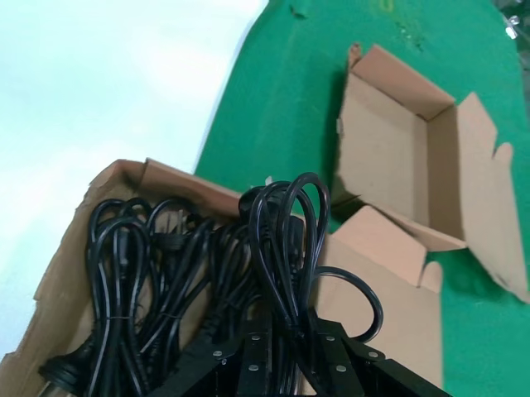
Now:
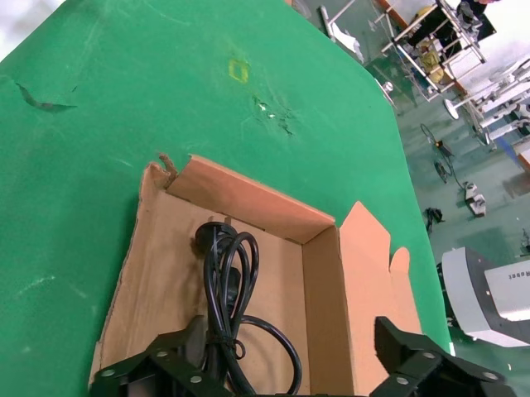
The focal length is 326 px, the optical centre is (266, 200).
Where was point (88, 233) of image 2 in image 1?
[316, 85]
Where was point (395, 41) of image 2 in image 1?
out of view
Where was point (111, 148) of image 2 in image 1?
[321, 44]
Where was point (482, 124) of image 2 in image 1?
out of view
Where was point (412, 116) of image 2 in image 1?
out of view
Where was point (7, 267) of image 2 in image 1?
[288, 91]
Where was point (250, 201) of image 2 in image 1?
[400, 80]
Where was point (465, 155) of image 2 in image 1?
out of view
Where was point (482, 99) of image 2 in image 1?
out of view
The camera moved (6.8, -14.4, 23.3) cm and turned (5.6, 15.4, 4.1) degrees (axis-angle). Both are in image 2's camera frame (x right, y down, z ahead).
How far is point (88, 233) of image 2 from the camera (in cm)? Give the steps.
Same point in image 1: (316, 85)
Lens distortion: small
Corrected for the turn = (316, 85) rotated by (-5.6, -15.4, -4.1) degrees = (221, 120)
Disparity in x = 221 − 88 = 133 px
Pixels from centre = 221 − 266 = -45 px
Depth = (focal length × move right − pixels from centre × move ahead) ÷ disparity = (326 × 6.8 − (-45) × 23.3) ÷ 133 = (2216.8 − (-1048.5)) ÷ 133 = 3265.3 ÷ 133 = 24.6 cm
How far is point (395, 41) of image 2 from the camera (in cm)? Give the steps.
Same point in image 1: out of view, so can't triangulate
Depth ≈ 414.9 cm
